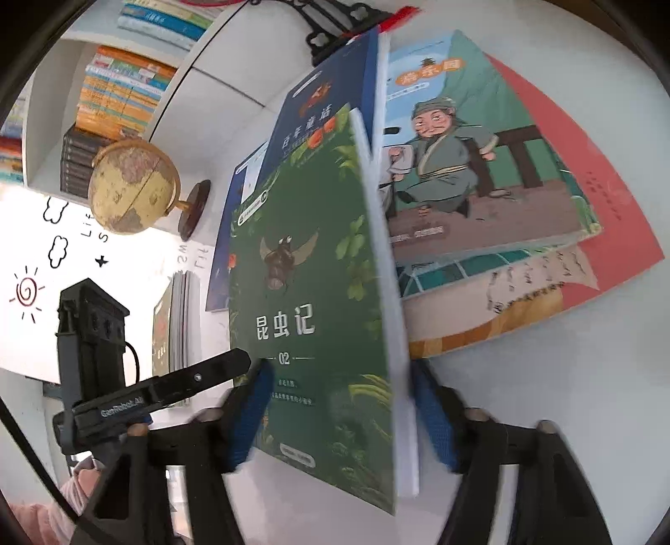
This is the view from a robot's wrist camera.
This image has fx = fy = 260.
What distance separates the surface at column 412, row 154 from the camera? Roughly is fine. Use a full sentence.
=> The picture puts the surface at column 412, row 154 at a depth of 0.12 metres.
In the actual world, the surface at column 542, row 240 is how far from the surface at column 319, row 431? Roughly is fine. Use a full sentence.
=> The distance from the surface at column 542, row 240 to the surface at column 319, row 431 is 0.15 metres.
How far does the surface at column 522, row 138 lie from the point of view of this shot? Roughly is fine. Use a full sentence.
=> The camera is separated from the surface at column 522, row 138 by 0.08 metres.
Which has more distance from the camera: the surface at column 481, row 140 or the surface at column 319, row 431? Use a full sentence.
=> Of the two, the surface at column 319, row 431 and the surface at column 481, row 140, the farther is the surface at column 319, row 431.
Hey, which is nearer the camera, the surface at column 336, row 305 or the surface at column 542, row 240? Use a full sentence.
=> Of the surface at column 336, row 305 and the surface at column 542, row 240, the shallower in depth is the surface at column 542, row 240.
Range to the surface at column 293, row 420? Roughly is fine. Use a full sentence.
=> Looking through the camera, the surface at column 293, row 420 is about 0.15 metres away.
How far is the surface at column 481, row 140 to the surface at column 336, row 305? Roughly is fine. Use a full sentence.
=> The 3D distance between the surface at column 481, row 140 and the surface at column 336, row 305 comes to 0.12 metres.
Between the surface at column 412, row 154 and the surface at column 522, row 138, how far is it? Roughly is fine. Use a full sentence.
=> From the surface at column 522, row 138 to the surface at column 412, row 154 it is 0.06 metres.
